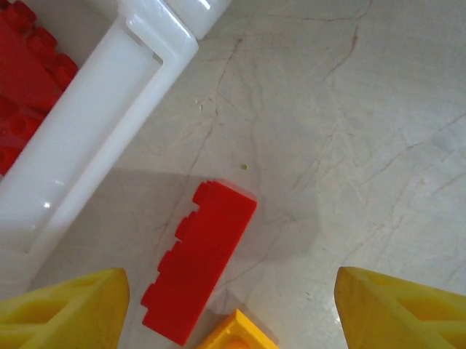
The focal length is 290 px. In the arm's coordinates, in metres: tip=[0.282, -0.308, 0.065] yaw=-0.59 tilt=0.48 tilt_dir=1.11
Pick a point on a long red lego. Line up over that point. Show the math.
Long red lego: at (209, 234)
Going straight down, the gripper lands at: (236, 250)
Gap right in the image ≈ -0.009 m
Gap up in the image ≈ 0.013 m
Image right, in the arm's axes = (cos(yaw), sin(yaw)) = (cos(-0.59), sin(-0.59)) = (0.831, -0.556)
Image up, in the arm's axes = (-sin(yaw), cos(yaw)) = (0.556, 0.831)
Move = gap right × image right + gap up × image up = -0.009 × (0.831, -0.556) + 0.013 × (0.556, 0.831) = (0.000, 0.016) m
Goal = tip + move = (0.282, -0.308) + (0.000, 0.016) = (0.282, -0.292) m
Length of the move = √(0.000² + 0.016²) = 0.016 m
Lined up before moving (within 0.02 m)? 0.016 < 0.02, so yes
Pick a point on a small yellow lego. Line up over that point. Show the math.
Small yellow lego: at (237, 334)
Going straight down, the gripper lands at: (236, 250)
Gap right in the image ≈ 0.000 m
Gap up in the image ≈ -0.036 m
Image right, in the arm's axes = (cos(yaw), sin(yaw)) = (cos(-0.59), sin(-0.59)) = (0.831, -0.556)
Image up, in the arm's axes = (-sin(yaw), cos(yaw)) = (0.556, 0.831)
Move = gap right × image right + gap up × image up = 0.000 × (0.831, -0.556) + (-0.036) × (0.556, 0.831) = (-0.020, -0.030) m
Goal = tip + move = (0.282, -0.308) + (-0.020, -0.030) = (0.262, -0.338) m
Length of the move = √((-0.020)² + (-0.030)²) = 0.036 m
Lined up before moving (within 0.02 m)? 0.036 ≥ 0.02, so no
